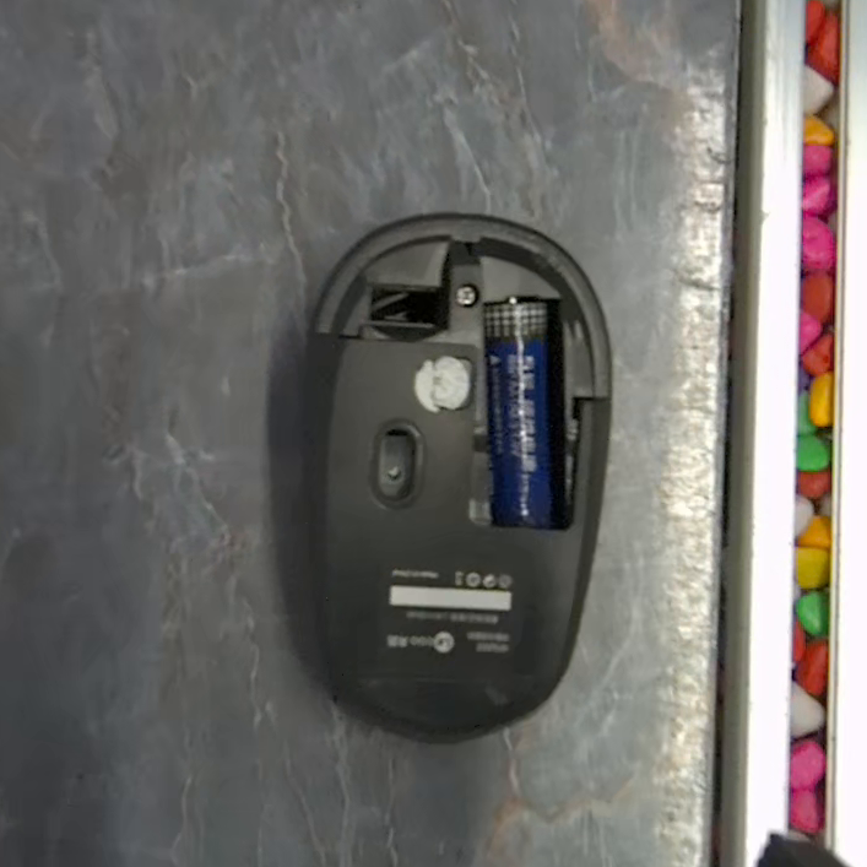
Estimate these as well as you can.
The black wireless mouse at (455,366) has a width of 2.2 inches.
